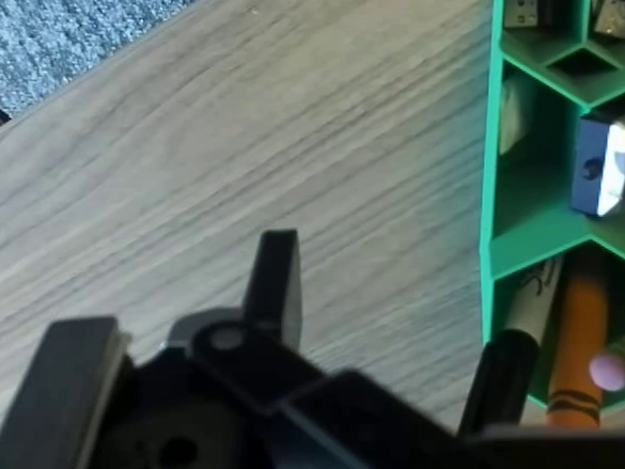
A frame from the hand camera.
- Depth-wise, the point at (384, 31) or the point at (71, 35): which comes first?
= point at (384, 31)
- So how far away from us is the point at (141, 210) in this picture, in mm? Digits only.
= 333
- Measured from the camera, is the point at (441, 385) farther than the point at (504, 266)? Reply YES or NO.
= YES
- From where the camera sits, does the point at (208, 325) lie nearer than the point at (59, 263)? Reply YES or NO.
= YES
